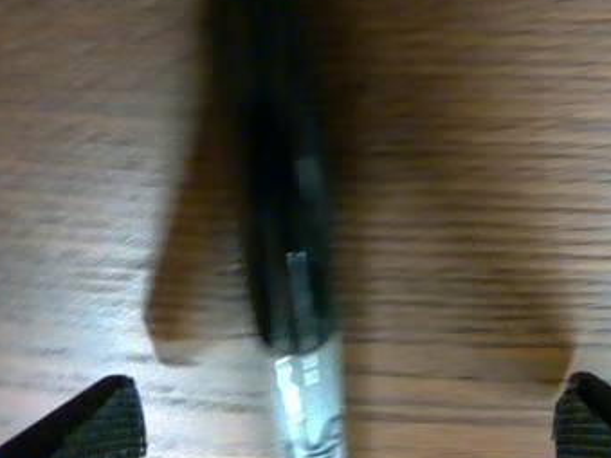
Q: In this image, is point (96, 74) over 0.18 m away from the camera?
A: no
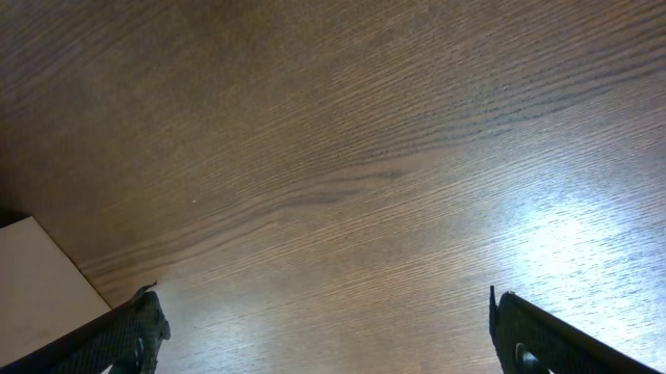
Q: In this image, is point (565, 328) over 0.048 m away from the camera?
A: yes
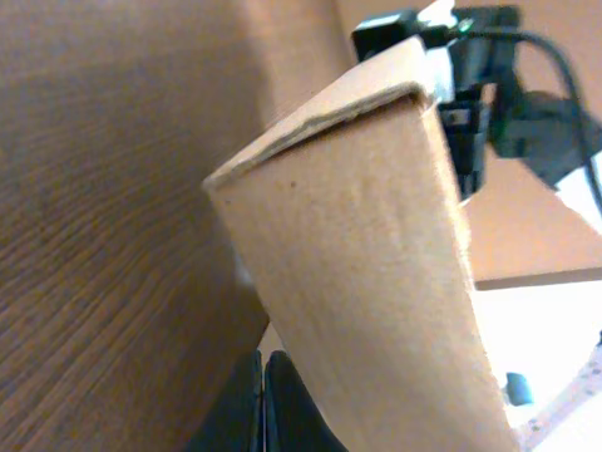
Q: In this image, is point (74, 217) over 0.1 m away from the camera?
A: yes
